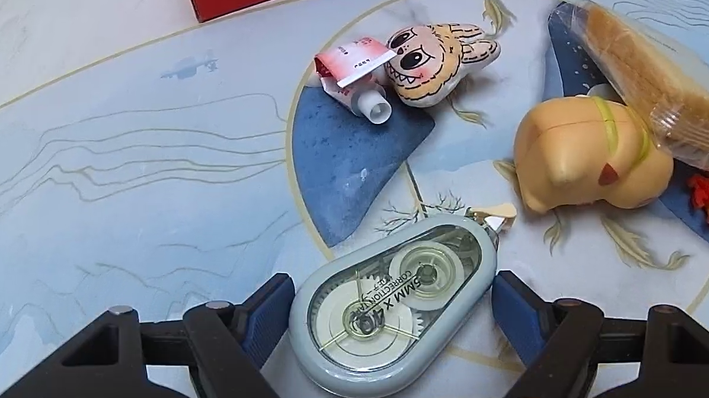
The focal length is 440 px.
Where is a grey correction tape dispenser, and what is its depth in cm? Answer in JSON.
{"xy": [395, 305], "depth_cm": 14.0}
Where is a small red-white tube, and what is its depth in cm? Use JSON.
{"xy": [354, 74], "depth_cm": 19.9}
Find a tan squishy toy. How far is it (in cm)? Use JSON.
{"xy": [588, 154], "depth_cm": 16.1}
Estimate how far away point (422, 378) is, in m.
0.16
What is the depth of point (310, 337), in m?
0.13
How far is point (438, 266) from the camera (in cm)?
14.9
